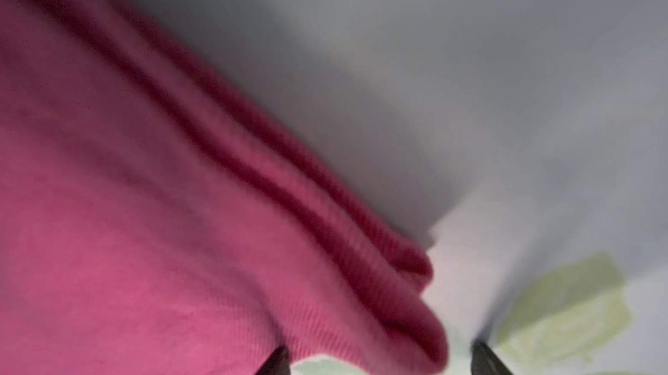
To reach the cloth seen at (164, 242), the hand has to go left.
